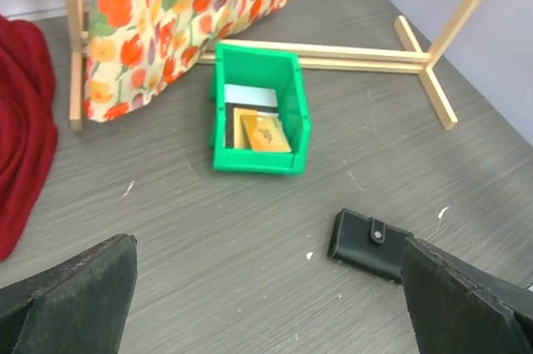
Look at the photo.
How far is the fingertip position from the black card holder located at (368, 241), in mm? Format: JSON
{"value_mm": 446}

